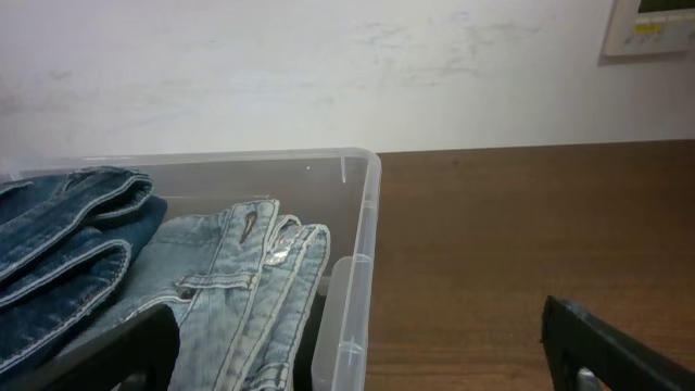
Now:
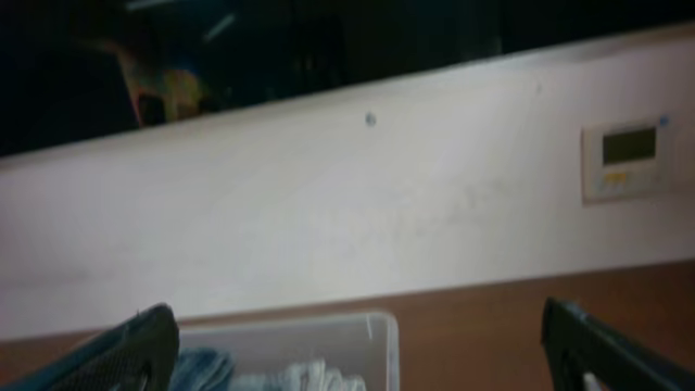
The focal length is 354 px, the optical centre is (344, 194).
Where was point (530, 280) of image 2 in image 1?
[518, 149]
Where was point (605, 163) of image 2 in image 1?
[640, 9]
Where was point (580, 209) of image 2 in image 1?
[595, 69]
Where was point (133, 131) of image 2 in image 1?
out of view
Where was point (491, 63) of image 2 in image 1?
out of view
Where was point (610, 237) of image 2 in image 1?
[615, 107]
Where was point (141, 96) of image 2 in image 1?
out of view
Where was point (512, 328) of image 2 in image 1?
[493, 188]
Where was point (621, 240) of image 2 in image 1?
[625, 112]
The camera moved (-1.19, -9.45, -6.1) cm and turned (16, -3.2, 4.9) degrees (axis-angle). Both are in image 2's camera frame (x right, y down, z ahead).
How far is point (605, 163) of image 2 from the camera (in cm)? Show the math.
Same point in image 1: (640, 9)
Lens distortion: small
Corrected for the turn = (640, 9) rotated by (-16, 3.2, -4.9) degrees = (628, 93)
Disparity in y = 93 - 163 = -70 px
Pixels from centre = 93 - 194 = -101 px
Depth = (focal length * move down - pixels from centre * move ahead) / disparity = (354 * (-9.45) - (-101) * (-6.1)) / (-70) = (-3345.3 - 616.1) / (-70) = -3961.4 / (-70) = 56.6 cm
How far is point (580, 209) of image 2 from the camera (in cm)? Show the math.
Same point in image 1: (595, 69)
Lens distortion: small
Corrected for the turn = (595, 69) rotated by (-16, 3.2, -4.9) degrees = (601, 149)
Disparity in y = 149 - 209 = -60 px
Pixels from centre = 149 - 194 = -45 px
Depth = (focal length * move down - pixels from centre * move ahead) / disparity = (354 * (-9.45) - (-45) * (-6.1)) / (-60) = (-3345.3 - 274.5) / (-60) = -3619.8 / (-60) = 60.3 cm
